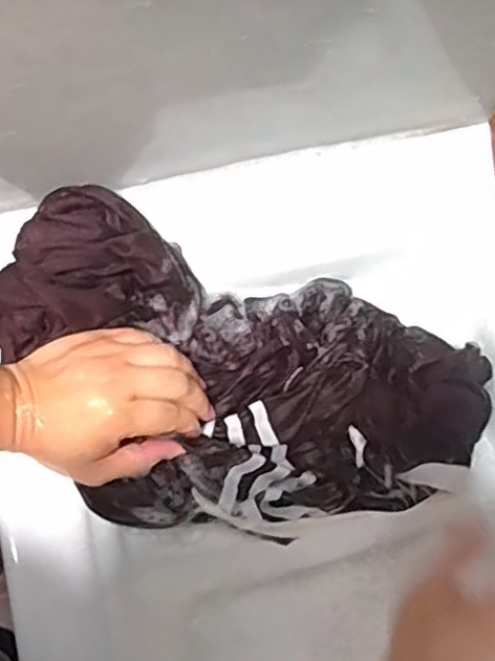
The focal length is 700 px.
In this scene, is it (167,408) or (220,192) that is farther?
(220,192)

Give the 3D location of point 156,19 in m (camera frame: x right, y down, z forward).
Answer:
(-0.044, -0.146, 0.342)

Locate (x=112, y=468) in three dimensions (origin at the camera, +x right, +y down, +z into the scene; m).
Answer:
(-0.082, 0.085, 0.416)

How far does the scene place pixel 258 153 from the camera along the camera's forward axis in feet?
1.615

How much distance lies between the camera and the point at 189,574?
499 mm

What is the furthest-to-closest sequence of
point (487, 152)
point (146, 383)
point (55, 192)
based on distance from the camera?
point (487, 152), point (55, 192), point (146, 383)

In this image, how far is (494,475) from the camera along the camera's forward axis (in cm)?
52.1

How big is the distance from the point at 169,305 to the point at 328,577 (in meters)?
0.261

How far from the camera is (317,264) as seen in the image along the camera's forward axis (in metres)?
0.517

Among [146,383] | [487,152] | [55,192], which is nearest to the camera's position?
[146,383]

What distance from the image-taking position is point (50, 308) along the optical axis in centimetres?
43.0

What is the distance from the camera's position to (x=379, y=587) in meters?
0.560

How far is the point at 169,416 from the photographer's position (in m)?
0.420

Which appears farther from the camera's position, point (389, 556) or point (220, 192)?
point (389, 556)

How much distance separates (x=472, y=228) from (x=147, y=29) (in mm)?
290

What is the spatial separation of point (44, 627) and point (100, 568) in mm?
50

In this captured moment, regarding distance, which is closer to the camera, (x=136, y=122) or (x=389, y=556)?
(x=136, y=122)

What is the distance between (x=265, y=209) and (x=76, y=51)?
187mm

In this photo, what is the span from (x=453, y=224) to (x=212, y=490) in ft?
0.861

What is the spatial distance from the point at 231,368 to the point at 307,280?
0.092 meters

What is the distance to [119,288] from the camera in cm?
45.4

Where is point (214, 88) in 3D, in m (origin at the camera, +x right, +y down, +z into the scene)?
(-0.020, -0.136, 0.409)

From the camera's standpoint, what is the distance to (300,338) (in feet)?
1.600
